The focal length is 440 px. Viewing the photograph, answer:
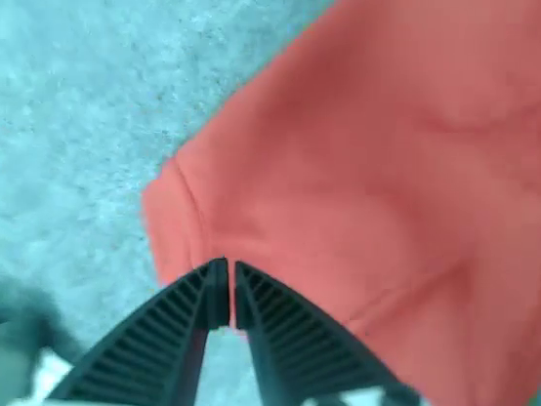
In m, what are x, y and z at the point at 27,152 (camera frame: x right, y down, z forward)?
(-0.147, -0.030, 0.263)

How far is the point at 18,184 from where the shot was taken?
0.26m

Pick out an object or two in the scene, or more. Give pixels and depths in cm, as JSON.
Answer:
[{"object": "red shirt", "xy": [383, 156], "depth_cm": 20.9}]

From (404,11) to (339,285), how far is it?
131 millimetres

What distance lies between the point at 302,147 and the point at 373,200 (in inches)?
1.67

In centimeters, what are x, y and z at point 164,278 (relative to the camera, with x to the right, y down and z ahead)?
(-5.8, 4.2, 24.1)

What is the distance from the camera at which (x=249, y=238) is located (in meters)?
0.22

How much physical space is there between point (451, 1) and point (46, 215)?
0.799 feet

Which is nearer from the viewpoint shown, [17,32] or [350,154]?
[350,154]

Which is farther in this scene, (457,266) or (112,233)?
(112,233)

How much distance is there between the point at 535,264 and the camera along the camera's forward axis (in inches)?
7.66

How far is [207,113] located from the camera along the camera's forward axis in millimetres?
240

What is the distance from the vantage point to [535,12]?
19.5 cm

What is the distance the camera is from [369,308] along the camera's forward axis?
0.21 meters

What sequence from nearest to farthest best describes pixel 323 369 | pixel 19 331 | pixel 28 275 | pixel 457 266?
pixel 323 369, pixel 457 266, pixel 19 331, pixel 28 275

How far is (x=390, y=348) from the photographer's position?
0.678 ft

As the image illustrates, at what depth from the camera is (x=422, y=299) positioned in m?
0.20

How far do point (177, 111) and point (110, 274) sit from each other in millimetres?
100
